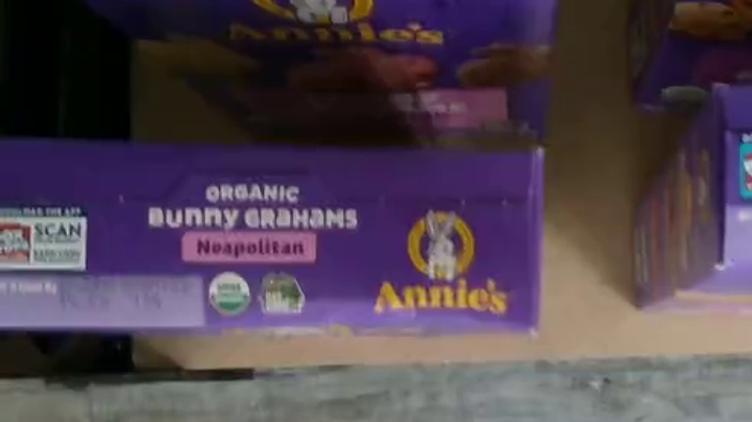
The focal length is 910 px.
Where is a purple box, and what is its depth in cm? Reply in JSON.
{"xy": [126, 237], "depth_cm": 21.8}
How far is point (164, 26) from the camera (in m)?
0.28
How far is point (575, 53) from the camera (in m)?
0.43
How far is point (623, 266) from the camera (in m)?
0.41
